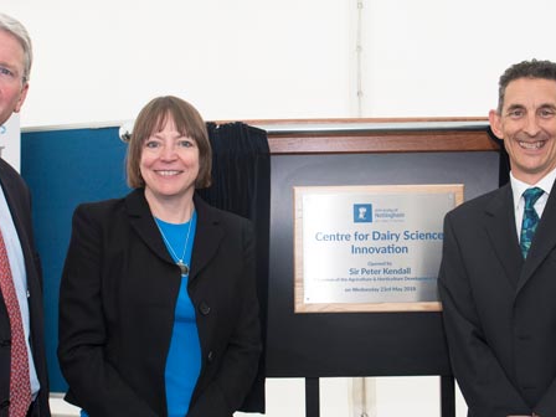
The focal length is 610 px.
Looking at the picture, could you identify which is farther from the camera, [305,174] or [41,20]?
[41,20]

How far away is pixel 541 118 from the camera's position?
1.77 m

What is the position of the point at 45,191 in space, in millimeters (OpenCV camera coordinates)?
(-1110, -80, 3027)

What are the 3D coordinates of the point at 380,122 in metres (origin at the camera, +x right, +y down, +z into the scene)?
(0.37, -0.31, 2.18)

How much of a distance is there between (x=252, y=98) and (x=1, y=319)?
2.28 metres

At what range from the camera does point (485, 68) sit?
3.28 m

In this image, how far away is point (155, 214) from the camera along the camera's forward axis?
195 centimetres

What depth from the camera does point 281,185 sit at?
2309mm

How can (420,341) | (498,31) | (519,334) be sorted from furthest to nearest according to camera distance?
(498,31)
(420,341)
(519,334)

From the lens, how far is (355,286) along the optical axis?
223 cm

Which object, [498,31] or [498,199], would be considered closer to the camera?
[498,199]

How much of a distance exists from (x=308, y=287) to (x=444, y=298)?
566 millimetres

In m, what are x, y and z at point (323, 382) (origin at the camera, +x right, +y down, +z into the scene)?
(0.25, 0.97, 3.37)

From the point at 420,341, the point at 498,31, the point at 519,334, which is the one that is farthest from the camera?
the point at 498,31

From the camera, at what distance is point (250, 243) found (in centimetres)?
203

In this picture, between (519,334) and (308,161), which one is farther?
(308,161)

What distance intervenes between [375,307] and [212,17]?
212cm

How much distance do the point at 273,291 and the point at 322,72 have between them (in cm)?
160

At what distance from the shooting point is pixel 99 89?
12.2 feet

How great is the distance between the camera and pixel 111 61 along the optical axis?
368 cm

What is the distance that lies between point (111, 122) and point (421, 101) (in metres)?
1.64

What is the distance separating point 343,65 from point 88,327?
85.4 inches

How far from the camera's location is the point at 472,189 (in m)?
2.23
